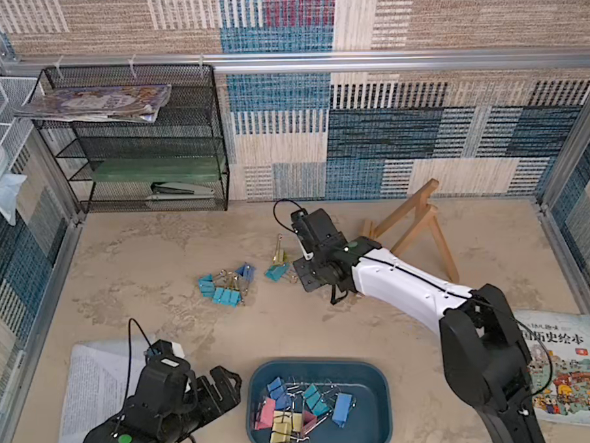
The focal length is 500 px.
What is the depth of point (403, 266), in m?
0.689
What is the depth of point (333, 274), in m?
0.753
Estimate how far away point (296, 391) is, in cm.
91.9
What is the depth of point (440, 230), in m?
0.975
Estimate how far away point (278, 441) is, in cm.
84.5
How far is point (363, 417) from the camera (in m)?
0.884
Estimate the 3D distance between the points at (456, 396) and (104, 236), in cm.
87.7
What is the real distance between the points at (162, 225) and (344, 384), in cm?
57.6
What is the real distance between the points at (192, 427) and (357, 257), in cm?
34.6
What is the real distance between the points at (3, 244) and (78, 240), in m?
0.206
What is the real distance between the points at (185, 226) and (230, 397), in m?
0.551
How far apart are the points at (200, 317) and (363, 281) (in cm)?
43.4
